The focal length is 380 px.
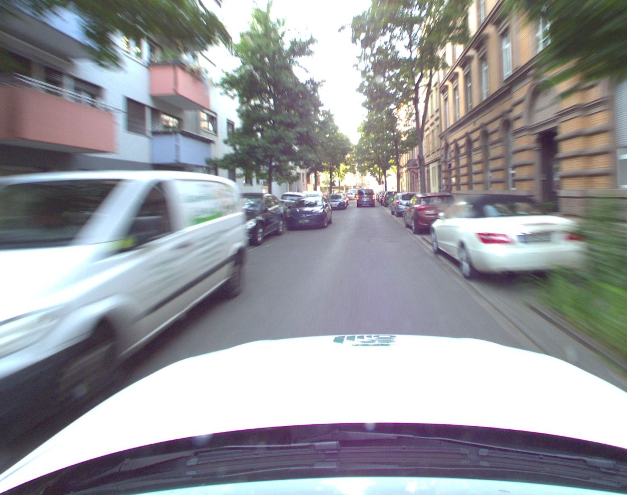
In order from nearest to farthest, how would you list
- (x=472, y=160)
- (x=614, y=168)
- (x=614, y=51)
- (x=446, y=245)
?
(x=614, y=51)
(x=446, y=245)
(x=614, y=168)
(x=472, y=160)

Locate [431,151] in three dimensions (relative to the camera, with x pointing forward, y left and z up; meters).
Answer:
(35.67, -11.62, 9.29)

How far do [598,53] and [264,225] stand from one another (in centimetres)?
1105

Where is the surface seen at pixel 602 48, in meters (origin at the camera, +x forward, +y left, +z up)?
(2.74, -2.41, 1.62)

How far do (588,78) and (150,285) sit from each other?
468cm

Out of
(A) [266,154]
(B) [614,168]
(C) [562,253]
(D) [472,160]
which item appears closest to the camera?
(C) [562,253]

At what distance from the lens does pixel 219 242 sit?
5.42 metres

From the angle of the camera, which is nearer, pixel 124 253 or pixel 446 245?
pixel 124 253

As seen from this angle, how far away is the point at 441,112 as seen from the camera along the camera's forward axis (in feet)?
98.1

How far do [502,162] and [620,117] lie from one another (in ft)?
26.7

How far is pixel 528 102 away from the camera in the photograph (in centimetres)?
1305

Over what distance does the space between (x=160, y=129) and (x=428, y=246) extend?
12.4m

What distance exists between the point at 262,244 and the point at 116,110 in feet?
22.9

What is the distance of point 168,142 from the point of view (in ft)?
50.6

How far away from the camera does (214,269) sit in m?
5.26

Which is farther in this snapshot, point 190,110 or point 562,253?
point 190,110

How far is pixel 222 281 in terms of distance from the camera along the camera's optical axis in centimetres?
566

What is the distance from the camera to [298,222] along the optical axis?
16.7 metres

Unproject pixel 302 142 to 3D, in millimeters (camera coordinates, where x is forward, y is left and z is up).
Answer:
(18973, 535, 5224)

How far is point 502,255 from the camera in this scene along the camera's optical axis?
5528 millimetres

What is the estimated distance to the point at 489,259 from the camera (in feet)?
18.5

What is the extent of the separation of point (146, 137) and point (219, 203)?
37.6 ft
